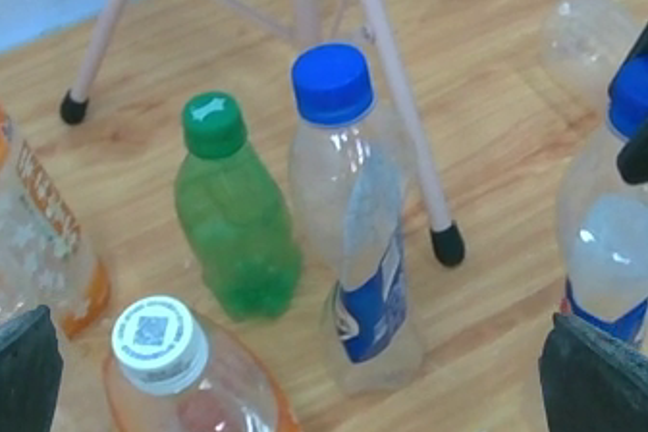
Query: If paper is unrolled rightward across the image from beyond both, which of the blue cap @ (330, 68) or the bottle @ (205, 421) vanishes under it first?
Result: the bottle
Query: If I poke the right side of the bottle @ (205, 421), as seen in the image, does it move closer to the blue cap @ (330, 68)?
Result: no
Query: Trimming the picture strip by strip from its bottom, does the bottle @ (205, 421) survive longer than the blue cap @ (330, 68)?
Result: no
